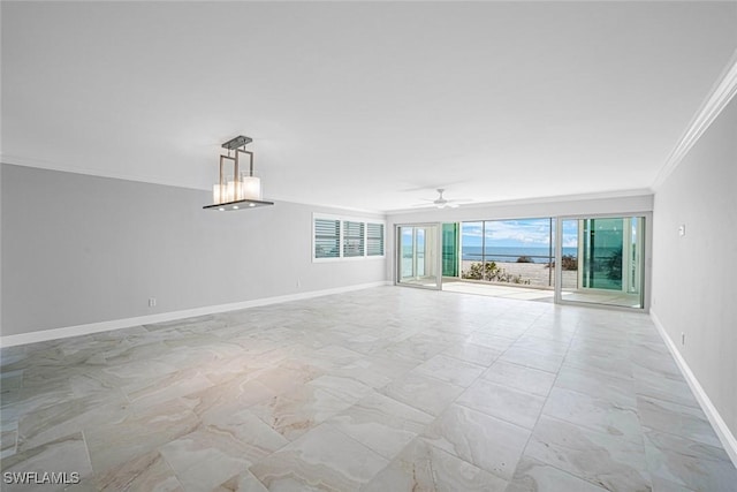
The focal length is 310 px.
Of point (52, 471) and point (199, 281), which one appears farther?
point (199, 281)

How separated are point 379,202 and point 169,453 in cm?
646

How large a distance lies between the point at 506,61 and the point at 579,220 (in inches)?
256

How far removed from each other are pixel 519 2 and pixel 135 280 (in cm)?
587

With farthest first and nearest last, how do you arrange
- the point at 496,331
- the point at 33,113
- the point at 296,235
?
the point at 296,235, the point at 496,331, the point at 33,113

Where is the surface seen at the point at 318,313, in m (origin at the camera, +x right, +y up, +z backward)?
(-0.95, -1.29, -5.89)

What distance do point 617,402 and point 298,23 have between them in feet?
12.1

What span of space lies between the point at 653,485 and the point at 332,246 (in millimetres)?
7245

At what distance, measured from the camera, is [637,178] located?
196 inches

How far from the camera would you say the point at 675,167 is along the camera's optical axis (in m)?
4.02

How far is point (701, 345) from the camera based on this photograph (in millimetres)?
2729

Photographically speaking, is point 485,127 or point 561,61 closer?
point 561,61

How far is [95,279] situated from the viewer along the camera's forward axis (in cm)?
456

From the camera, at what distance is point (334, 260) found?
8.38 meters

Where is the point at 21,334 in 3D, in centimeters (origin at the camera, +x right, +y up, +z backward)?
(-450, -115, -401)

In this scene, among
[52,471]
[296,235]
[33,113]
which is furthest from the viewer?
[296,235]

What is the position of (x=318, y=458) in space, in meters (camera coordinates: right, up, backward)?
(-0.32, -1.34, -1.96)

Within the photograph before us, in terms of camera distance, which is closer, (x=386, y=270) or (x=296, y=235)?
(x=296, y=235)

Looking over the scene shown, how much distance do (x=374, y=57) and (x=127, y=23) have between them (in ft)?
4.24

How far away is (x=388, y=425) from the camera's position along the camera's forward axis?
230 centimetres

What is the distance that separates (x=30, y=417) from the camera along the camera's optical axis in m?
2.39

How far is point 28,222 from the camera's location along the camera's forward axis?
4039mm

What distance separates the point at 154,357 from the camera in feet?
11.8
